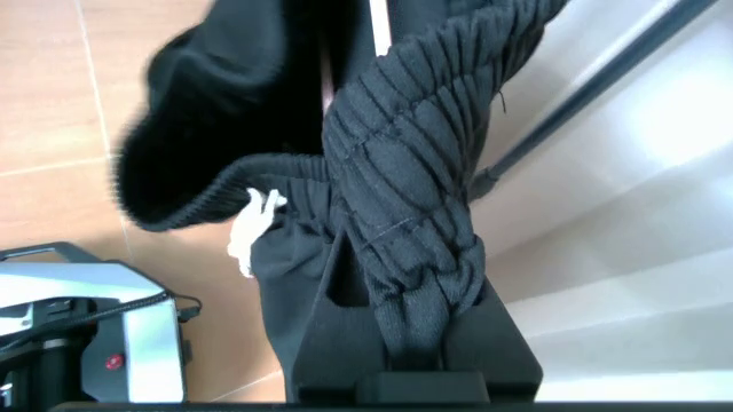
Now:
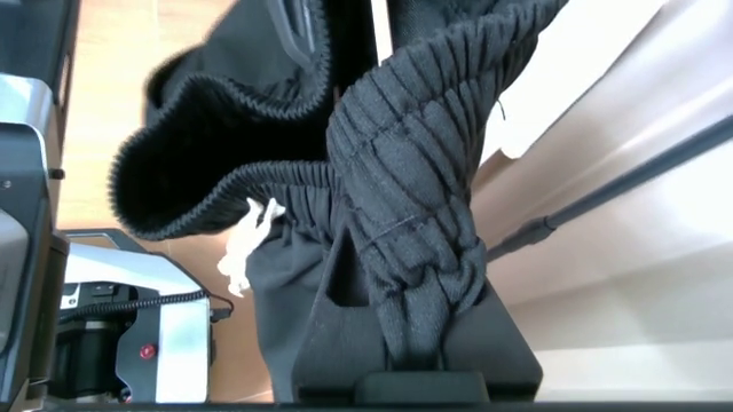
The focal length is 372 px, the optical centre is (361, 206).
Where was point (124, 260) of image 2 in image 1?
[76, 273]
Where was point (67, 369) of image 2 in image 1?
[28, 393]
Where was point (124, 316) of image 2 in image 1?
[85, 329]
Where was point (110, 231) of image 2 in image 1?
[58, 245]
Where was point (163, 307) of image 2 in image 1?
[126, 314]
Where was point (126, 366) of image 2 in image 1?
[93, 380]
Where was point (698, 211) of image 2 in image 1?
[640, 140]
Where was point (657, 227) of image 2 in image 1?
[606, 163]
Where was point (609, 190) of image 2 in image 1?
[544, 126]
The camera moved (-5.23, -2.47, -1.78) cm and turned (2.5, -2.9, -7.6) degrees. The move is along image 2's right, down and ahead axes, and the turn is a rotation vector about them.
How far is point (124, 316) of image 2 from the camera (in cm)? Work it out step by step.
In image 1: (85, 329)
Lens distortion: small
Corrected for the turn = (85, 329) rotated by (-2.5, 2.9, 7.6) degrees = (95, 307)
Shift in x = 95 - 124 = -29 px
Pixels from centre = 95 - 361 = -266 px
Depth = (focal length * move right - pixels from centre * move ahead) / shift = (372 * (-5.23) - (-266) * (-1.78)) / (-29) = (-1945.56 - 473.48) / (-29) = -2419.04 / (-29) = 83.4 cm
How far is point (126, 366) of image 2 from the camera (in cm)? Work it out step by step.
In image 1: (93, 380)
Lens distortion: small
Corrected for the turn = (93, 380) rotated by (-2.5, 2.9, 7.6) degrees = (95, 358)
Shift in x = 95 - 126 = -31 px
Pixels from centre = 95 - 361 = -266 px
Depth = (focal length * move right - pixels from centre * move ahead) / shift = (372 * (-5.23) - (-266) * (-1.78)) / (-31) = (-1945.56 - 473.48) / (-31) = -2419.04 / (-31) = 78.0 cm
